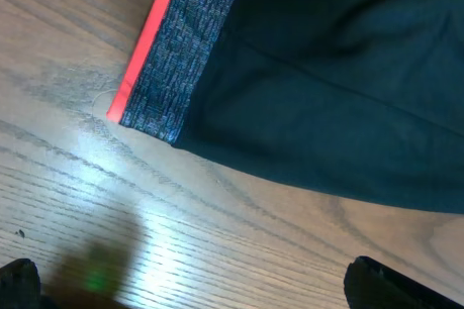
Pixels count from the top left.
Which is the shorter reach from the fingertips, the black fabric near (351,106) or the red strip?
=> the red strip
